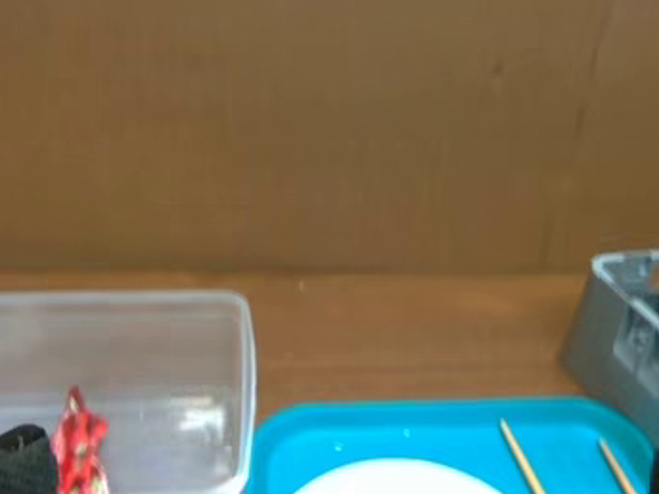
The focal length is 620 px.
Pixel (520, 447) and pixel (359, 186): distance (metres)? 0.305 m
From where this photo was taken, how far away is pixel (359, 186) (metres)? 0.653 m
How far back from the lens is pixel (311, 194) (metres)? 0.654 m
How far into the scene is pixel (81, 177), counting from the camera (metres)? 0.636 m
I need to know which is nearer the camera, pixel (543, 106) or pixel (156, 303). pixel (156, 303)
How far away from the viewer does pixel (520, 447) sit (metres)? 0.473 m
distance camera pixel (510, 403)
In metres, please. 0.496 m
